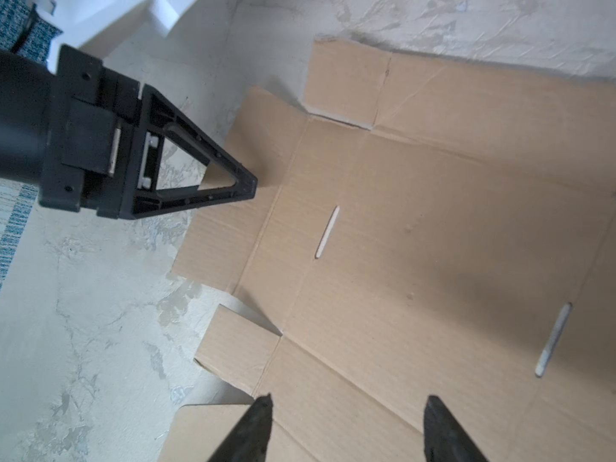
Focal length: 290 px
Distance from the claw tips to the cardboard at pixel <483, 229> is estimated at 5.1 inches.
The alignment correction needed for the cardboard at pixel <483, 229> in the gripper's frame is 3.3 inches to the right and 0.9 inches up.
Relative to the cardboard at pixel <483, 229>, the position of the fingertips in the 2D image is lower.
